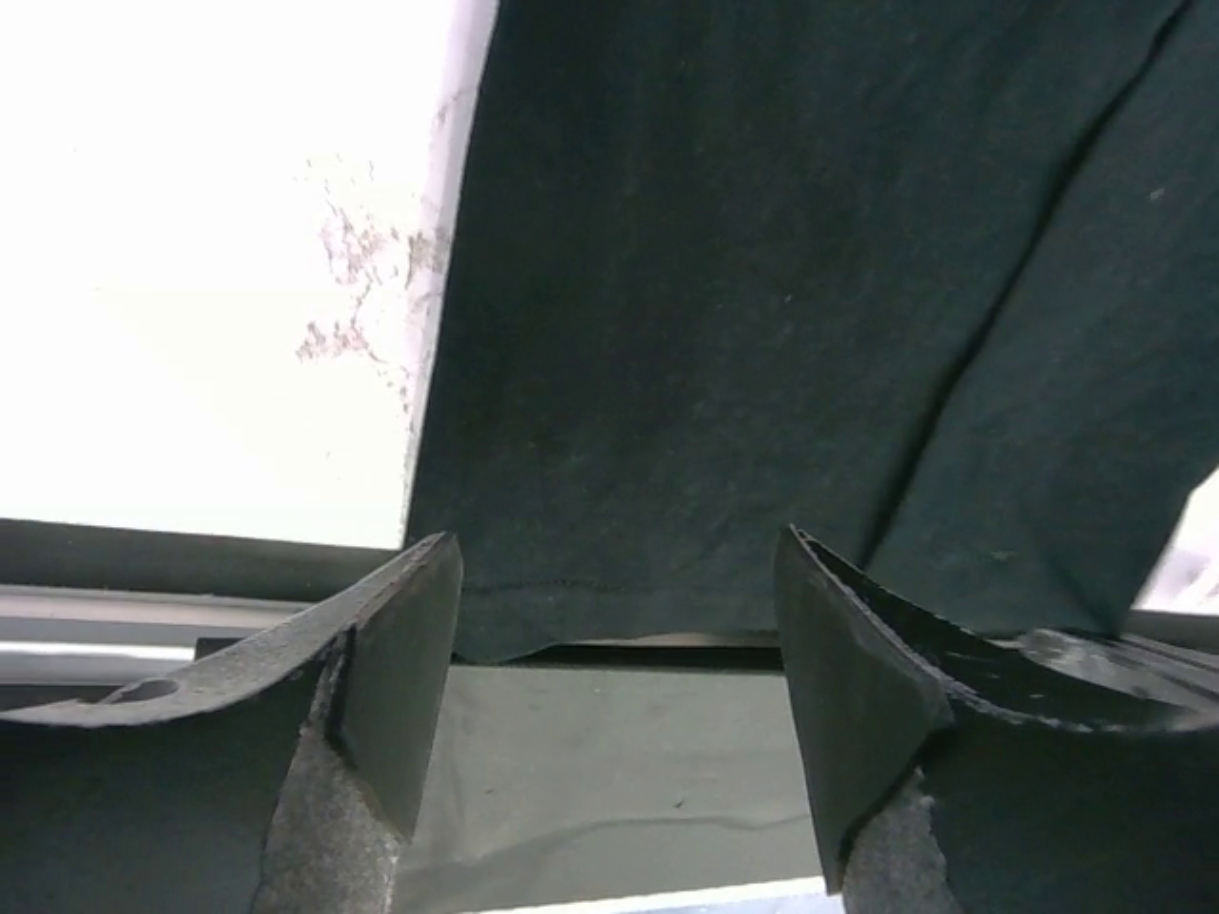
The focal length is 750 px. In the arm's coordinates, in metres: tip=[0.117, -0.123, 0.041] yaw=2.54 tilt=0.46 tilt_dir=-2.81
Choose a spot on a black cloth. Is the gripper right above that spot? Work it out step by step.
Black cloth: at (852, 271)
Where the gripper would land: (570, 466)
Gap right in the image ≈ 0.068 m
Gap up in the image ≈ 0.043 m
Image right, in the arm's axes = (cos(yaw), sin(yaw)) = (cos(2.54), sin(2.54)) = (-0.824, 0.566)
Image up, in the arm's axes = (-sin(yaw), cos(yaw)) = (-0.566, -0.824)
Move = gap right × image right + gap up × image up = 0.068 × (-0.824, 0.566) + 0.043 × (-0.566, -0.824) = (-0.080, 0.003) m
New position = tip + move = (0.117, -0.123) + (-0.080, 0.003) = (0.037, -0.120) m
Distance to move = √((-0.080)² + 0.003²) = 0.080 m
Lined up (within 0.02 m)? 0.080 ≥ 0.02, so no
